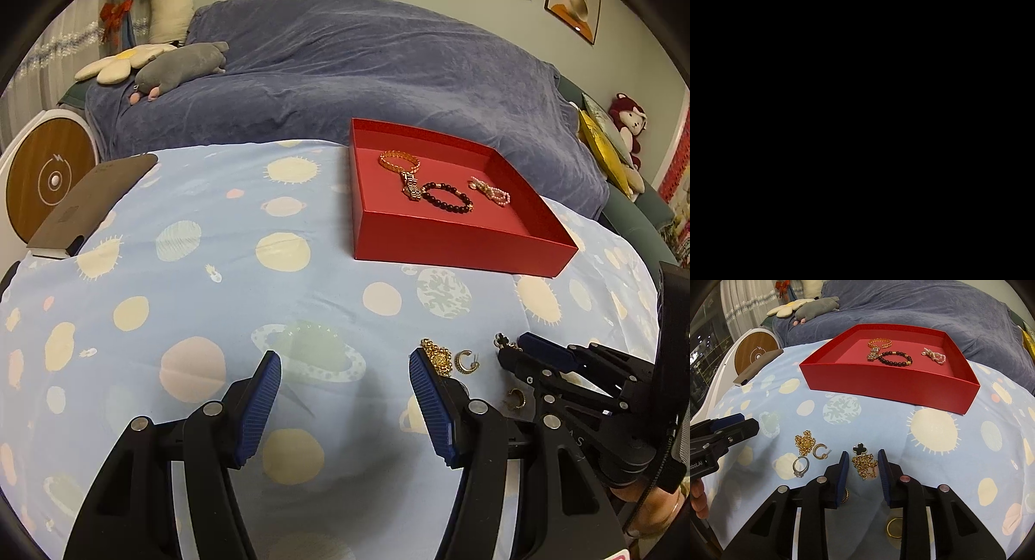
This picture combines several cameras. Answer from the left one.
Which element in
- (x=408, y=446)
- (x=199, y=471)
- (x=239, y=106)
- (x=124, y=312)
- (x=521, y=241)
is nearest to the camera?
(x=199, y=471)

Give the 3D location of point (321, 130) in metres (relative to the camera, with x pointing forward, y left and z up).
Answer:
(0.675, 0.073, 0.462)

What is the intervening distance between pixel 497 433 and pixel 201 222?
26.5cm

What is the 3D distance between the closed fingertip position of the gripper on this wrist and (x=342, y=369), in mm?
33

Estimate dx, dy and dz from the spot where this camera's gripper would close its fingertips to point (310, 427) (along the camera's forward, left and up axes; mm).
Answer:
(5, 20, -42)

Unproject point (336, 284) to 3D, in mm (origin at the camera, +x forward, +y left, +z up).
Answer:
(199, 7, 3)

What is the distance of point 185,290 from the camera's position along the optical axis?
176mm

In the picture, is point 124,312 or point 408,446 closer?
point 408,446

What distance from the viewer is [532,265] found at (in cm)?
22.4

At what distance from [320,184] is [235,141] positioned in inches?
24.07

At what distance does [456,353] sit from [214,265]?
195 mm

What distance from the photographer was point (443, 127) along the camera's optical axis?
0.66 m

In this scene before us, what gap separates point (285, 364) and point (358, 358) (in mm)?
46

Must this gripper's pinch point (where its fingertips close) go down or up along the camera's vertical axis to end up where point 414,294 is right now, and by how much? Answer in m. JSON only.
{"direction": "up", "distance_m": 0.031}

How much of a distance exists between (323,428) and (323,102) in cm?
78.9

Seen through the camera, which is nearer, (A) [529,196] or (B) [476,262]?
(B) [476,262]

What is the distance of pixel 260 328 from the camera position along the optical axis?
0.554ft

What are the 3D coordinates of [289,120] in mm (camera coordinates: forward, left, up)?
(653, 167, 492)

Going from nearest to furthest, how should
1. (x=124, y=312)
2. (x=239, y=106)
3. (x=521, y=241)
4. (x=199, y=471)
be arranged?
(x=199, y=471), (x=124, y=312), (x=521, y=241), (x=239, y=106)

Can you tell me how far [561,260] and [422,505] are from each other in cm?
26.4

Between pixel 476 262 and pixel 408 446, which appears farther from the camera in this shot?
pixel 476 262

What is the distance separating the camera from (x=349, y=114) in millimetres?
649

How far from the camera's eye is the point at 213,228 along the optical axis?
22.0 centimetres

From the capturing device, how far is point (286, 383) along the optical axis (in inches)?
5.86

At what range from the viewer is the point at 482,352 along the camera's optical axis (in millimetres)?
178

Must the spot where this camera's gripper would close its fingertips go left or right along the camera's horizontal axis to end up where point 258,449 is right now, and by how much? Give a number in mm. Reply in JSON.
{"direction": "left", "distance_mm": 48}

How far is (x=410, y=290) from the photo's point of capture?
205mm
